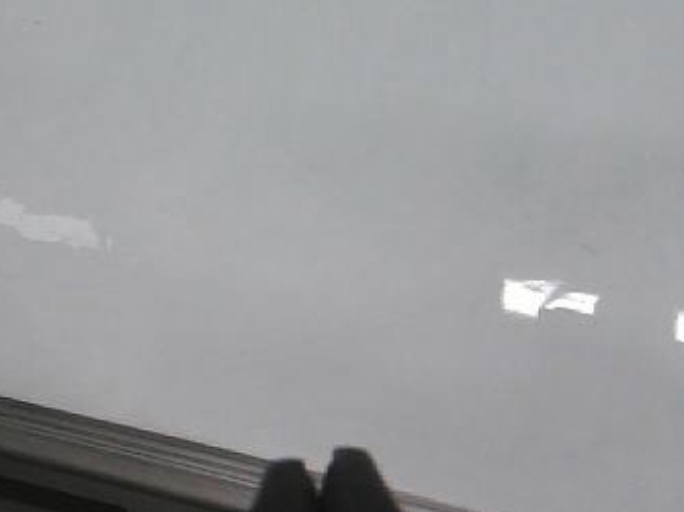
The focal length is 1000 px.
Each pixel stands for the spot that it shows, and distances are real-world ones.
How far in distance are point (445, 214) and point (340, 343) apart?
0.054 m

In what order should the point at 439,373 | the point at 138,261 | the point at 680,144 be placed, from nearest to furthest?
the point at 680,144
the point at 439,373
the point at 138,261

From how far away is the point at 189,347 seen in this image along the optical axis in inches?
13.28

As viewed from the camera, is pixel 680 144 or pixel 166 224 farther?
pixel 166 224

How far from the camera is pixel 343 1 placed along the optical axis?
12.39 inches

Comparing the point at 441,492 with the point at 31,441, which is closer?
the point at 441,492

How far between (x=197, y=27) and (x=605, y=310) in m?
0.158

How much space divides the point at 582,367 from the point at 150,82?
16.7 centimetres

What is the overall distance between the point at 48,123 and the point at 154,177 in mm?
44

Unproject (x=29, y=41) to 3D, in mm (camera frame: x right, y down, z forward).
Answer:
(-108, -74, 346)

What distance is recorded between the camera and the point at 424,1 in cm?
30.8

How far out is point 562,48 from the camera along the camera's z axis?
29.8 cm

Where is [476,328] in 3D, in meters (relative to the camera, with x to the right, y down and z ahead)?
(0.042, 0.023, 0.311)

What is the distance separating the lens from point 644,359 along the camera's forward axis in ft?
0.981

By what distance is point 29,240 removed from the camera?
0.350 metres

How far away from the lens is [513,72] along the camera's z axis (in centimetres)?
30.2

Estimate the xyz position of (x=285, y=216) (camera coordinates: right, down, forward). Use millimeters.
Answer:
(-18, -13, 325)

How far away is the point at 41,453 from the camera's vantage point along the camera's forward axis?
1.145ft

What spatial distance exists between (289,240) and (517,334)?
0.078 meters

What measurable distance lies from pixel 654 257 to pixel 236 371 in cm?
13.8

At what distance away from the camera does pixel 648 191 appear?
295 mm

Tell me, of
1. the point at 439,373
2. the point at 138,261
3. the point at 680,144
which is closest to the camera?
the point at 680,144

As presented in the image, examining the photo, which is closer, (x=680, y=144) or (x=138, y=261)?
(x=680, y=144)
